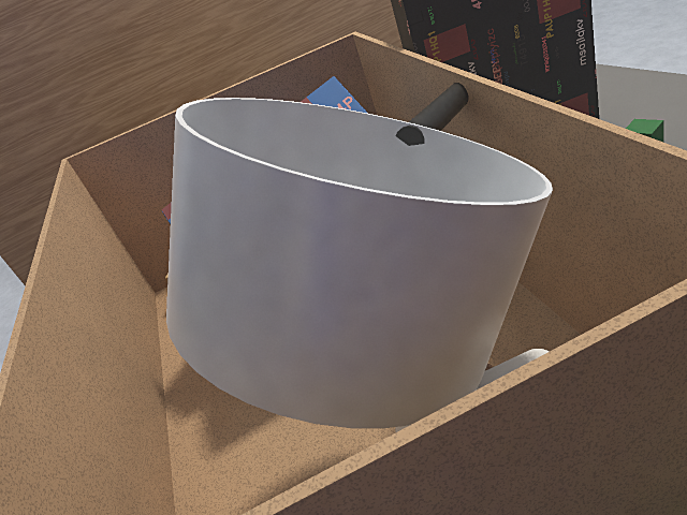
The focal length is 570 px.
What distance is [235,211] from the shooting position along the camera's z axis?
23.7 centimetres

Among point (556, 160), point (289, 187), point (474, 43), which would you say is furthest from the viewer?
point (474, 43)

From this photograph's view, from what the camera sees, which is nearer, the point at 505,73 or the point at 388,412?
the point at 388,412

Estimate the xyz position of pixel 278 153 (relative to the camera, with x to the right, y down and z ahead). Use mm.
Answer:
(-45, -72, 392)

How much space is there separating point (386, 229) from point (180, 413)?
1.457 feet

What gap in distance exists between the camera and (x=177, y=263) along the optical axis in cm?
28.2

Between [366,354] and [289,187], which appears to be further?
[366,354]

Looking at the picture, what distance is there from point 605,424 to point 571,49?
1.738ft

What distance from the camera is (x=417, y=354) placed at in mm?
255

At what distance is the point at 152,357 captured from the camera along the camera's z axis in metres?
0.643

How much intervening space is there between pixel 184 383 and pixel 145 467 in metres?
0.155

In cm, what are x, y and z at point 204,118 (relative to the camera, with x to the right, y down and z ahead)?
(-8.1, -8.1, 32.9)

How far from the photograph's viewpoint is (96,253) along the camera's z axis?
24.41 inches

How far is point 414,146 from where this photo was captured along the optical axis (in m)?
0.397

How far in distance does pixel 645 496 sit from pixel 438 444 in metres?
0.150

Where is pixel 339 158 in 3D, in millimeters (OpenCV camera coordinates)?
(-3, -72, 409)

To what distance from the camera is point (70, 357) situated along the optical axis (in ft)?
1.418

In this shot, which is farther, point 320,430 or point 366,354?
point 320,430

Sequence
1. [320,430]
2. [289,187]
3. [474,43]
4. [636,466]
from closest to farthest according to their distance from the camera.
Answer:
[289,187] < [636,466] < [320,430] < [474,43]

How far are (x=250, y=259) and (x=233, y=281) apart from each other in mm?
16

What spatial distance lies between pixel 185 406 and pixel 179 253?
1.196 ft

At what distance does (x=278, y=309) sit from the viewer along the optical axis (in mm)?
243

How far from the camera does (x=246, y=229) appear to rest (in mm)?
237
